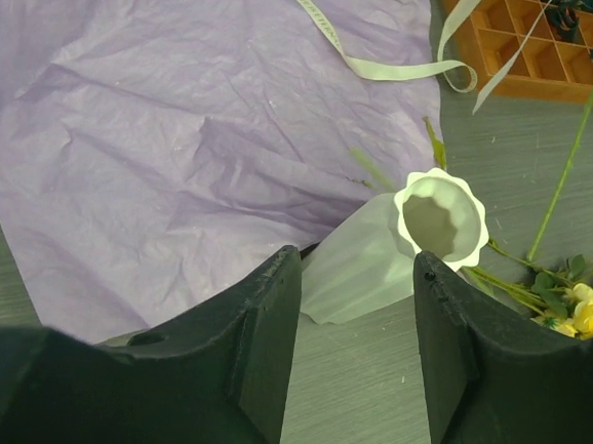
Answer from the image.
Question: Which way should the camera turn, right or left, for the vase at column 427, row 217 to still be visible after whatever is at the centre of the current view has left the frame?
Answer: right

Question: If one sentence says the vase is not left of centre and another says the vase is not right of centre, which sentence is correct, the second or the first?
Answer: the first

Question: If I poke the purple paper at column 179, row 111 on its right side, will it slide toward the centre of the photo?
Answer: no

